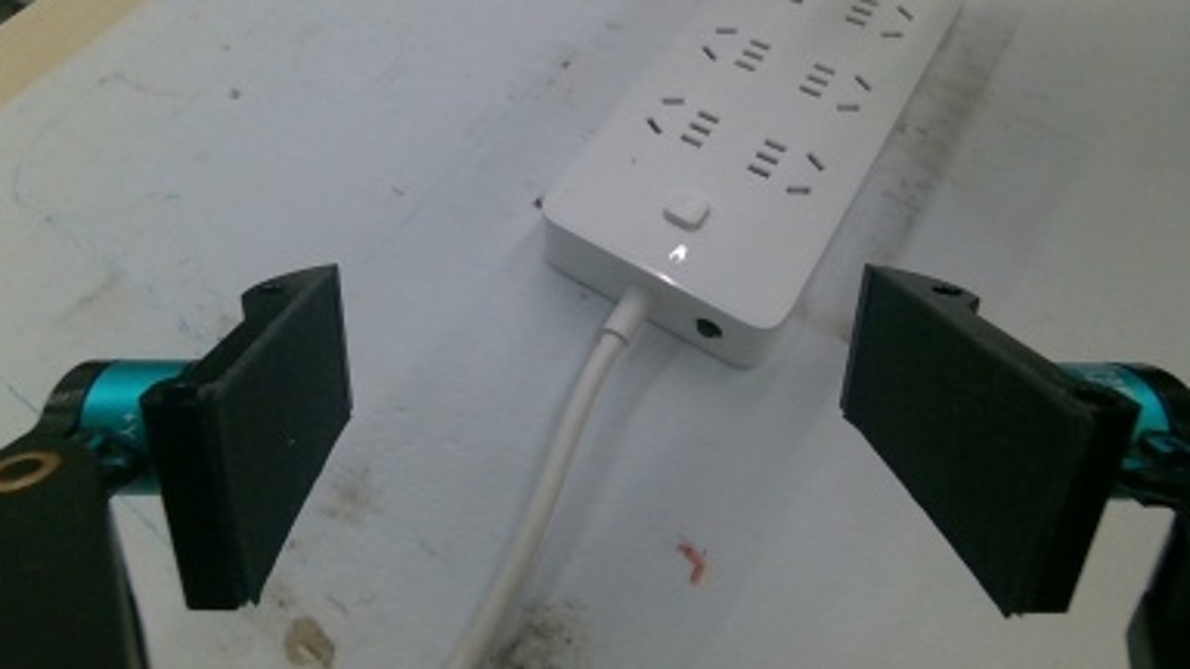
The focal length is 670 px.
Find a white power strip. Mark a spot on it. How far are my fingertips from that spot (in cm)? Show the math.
Where the fingertips would meet: pixel (597, 335), depth ≈ 11.2 cm
White power strip: pixel (698, 205), depth ≈ 21.6 cm
Forward = object depth − fingertip depth = 21.6 − 11.2 = 10.4 cm
Right of the fingertips ≈ 4.3 cm
Down from the fingertips ≈ -3.6 cm
Total distance = √(forward² + right² + down²) = √(10.4² + 4.3² + (-3.6)²) = 11.8 cm
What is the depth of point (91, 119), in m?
0.301
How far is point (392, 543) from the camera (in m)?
0.198
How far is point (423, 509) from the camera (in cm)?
20.3
